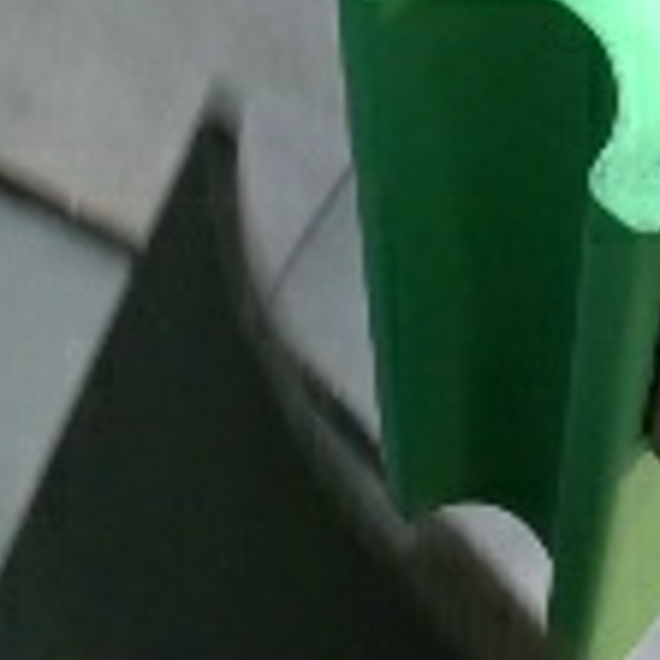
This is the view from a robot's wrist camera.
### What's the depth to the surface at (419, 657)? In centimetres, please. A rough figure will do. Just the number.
10

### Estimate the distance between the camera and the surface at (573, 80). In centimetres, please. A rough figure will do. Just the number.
13

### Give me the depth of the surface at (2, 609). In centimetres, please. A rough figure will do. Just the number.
15

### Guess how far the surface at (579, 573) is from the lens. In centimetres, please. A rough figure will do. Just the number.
14

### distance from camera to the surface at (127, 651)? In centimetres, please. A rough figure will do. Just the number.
13

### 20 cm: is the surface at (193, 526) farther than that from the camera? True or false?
False

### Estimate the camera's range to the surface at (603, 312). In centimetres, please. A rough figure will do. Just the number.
11

